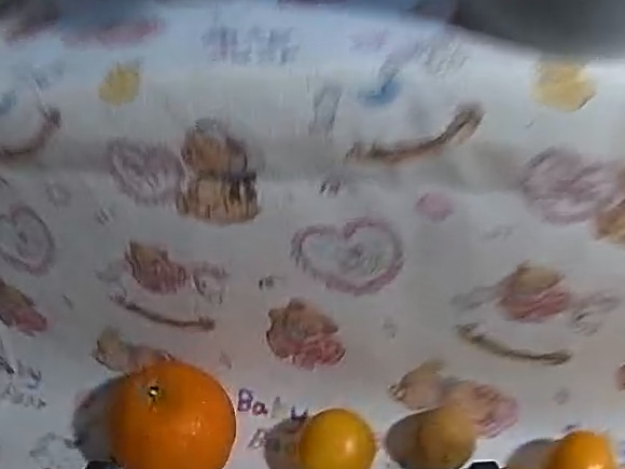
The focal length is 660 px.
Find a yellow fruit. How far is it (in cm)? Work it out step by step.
Location: (337, 449)
Edge pixels: (297, 450), (375, 450)
Size in pixels = 375 - 297 = 78 px
Real size ~ 2.8 cm
Distance = focal length * real size / size in pixels = 660 * 2.8 / 78 = 23.7 cm
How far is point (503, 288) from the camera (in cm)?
20.6
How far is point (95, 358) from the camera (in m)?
0.29
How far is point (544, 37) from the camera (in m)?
0.16
